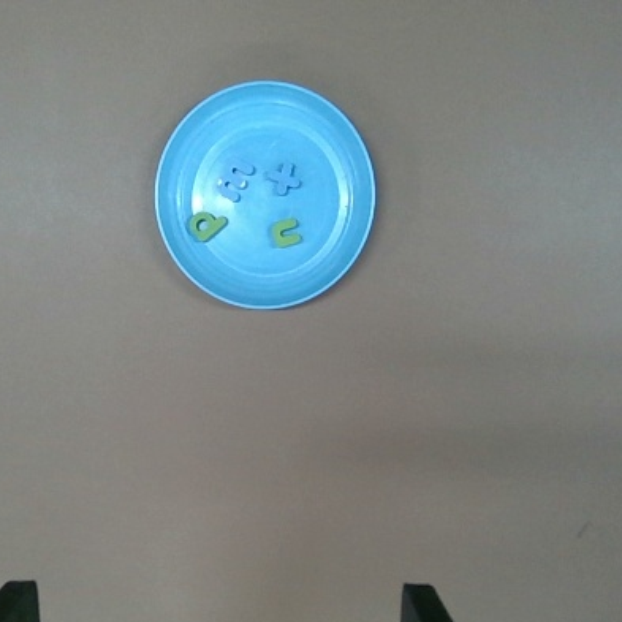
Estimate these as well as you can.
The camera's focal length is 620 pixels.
the blue plate seen at (265,185) physical width (millimeters): 199
